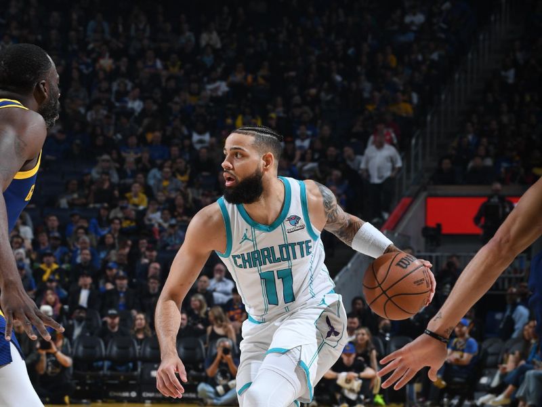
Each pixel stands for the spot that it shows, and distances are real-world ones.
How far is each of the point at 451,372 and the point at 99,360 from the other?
4.93m

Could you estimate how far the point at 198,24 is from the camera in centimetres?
2138

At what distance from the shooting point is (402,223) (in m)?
15.0

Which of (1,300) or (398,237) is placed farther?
(398,237)

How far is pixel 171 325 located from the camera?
15.7 feet

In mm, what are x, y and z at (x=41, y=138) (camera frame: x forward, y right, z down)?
(3447, -935, -264)

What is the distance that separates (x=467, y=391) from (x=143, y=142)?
29.4ft

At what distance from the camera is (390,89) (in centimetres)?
1783

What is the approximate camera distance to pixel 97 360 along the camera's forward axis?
1209 centimetres

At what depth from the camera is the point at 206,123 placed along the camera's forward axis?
1766cm

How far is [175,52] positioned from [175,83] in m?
1.38

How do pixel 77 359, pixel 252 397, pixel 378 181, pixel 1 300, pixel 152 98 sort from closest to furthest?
1. pixel 1 300
2. pixel 252 397
3. pixel 77 359
4. pixel 378 181
5. pixel 152 98

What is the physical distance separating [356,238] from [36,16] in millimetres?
16826

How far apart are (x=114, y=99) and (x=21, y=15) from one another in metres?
3.88

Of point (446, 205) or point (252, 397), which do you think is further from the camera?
point (446, 205)

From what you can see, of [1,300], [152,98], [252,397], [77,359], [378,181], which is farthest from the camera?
[152,98]

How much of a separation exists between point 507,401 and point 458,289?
26.9 ft

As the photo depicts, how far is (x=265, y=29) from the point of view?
2112 cm

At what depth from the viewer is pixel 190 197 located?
15.2 meters

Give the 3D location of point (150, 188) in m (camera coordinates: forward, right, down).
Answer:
(15.81, -2.25, -0.28)

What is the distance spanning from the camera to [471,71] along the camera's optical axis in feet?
63.4

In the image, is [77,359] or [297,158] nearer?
[77,359]

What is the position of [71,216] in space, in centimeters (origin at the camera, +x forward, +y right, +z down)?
(1488, -351, 23)
